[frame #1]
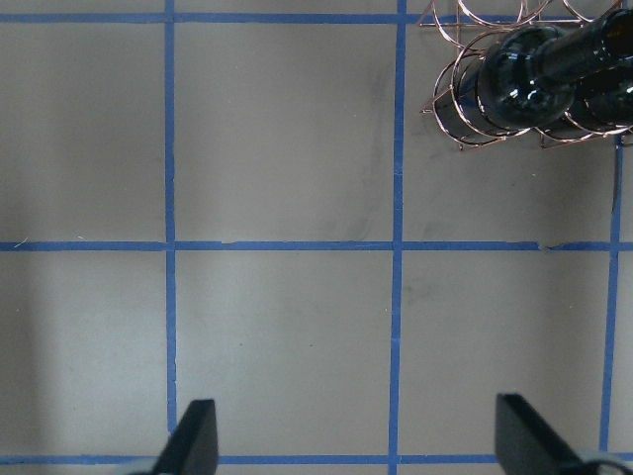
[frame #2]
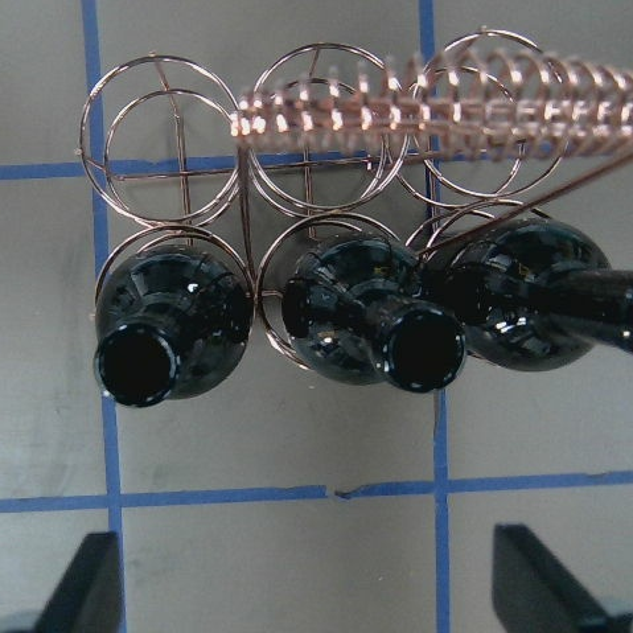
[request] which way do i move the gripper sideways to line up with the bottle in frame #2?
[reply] Left.
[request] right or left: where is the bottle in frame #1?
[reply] Right.
